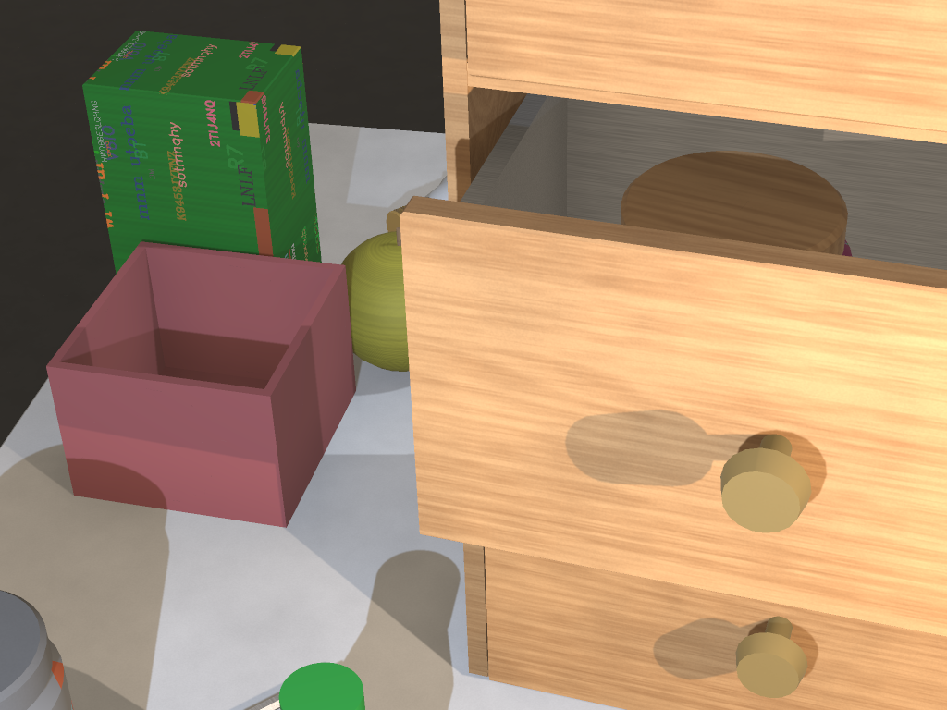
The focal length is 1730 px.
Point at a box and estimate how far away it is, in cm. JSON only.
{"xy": [204, 146], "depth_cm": 88.6}
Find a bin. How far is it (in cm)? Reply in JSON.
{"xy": [202, 422], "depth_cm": 83.1}
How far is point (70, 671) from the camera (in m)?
0.783
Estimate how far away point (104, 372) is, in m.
0.830
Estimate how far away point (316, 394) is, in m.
0.880
